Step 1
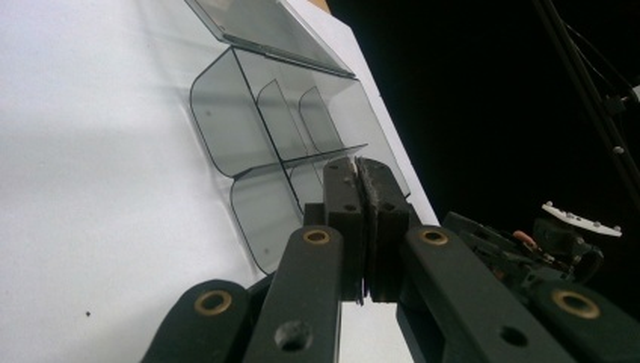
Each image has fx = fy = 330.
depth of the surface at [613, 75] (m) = 0.881
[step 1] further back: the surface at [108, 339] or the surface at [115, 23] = surface at [115, 23]
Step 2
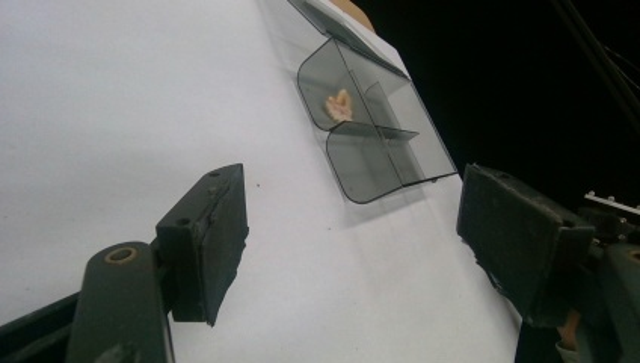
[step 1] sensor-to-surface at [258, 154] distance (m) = 0.180
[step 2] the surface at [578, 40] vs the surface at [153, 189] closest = surface at [153, 189]
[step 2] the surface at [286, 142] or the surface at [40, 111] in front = surface at [40, 111]
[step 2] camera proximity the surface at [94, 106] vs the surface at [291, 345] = surface at [94, 106]
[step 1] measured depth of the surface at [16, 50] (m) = 0.129
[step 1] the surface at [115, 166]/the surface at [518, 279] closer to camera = surface at [115, 166]
